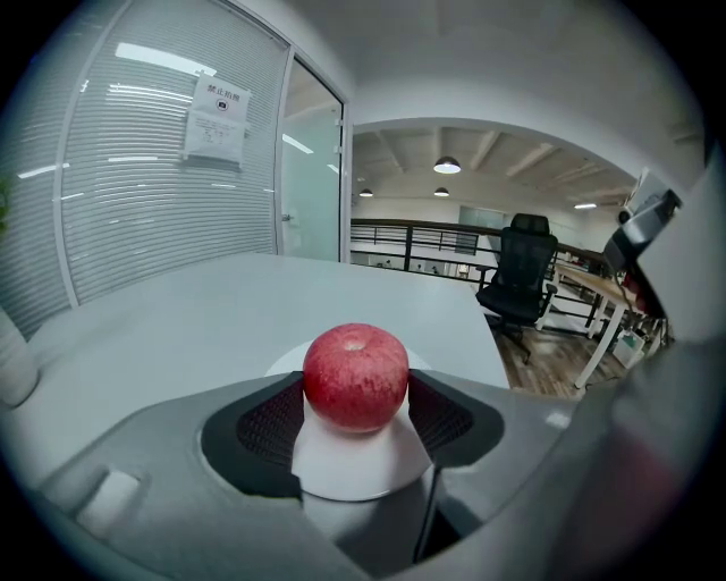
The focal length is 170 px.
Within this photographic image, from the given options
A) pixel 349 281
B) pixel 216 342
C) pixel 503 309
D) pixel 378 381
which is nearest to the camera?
pixel 378 381

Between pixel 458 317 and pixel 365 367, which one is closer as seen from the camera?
pixel 365 367

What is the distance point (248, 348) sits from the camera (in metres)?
0.164

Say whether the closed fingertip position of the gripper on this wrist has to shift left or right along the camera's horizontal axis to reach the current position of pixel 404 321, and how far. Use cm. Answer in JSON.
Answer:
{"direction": "right", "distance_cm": 5.3}

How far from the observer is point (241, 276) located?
1.359 ft

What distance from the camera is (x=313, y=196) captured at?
4.616 ft

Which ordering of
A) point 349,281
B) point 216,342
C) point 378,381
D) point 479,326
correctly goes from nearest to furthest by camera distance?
point 378,381, point 216,342, point 479,326, point 349,281

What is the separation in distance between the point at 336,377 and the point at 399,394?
0.036 metres

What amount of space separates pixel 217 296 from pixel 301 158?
138.4 centimetres

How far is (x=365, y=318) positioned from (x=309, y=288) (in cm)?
16.0

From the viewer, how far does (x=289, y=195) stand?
3.788ft

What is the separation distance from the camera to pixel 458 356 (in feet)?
0.553

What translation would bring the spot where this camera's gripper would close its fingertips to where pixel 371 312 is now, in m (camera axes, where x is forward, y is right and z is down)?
(0.152, 0.007, -0.015)

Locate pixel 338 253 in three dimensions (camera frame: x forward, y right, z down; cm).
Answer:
(201.2, -27.7, -41.0)

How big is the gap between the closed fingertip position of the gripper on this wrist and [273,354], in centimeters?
11.3

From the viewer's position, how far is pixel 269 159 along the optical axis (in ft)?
2.736

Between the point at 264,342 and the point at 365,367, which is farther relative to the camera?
the point at 264,342

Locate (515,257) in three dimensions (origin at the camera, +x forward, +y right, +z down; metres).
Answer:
(1.202, 1.359, -0.272)

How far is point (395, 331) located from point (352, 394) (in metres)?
0.148

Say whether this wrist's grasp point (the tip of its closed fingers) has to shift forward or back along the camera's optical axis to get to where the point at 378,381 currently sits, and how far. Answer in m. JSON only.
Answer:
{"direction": "back", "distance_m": 0.032}

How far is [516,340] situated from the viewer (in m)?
1.128

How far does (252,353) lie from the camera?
159 millimetres

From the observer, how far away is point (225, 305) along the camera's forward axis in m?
0.253

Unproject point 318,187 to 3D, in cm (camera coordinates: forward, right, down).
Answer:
(143.1, -40.3, -92.9)

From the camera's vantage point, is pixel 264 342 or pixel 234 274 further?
pixel 234 274

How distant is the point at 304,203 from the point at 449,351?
1.511 meters

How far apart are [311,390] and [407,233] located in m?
1.972
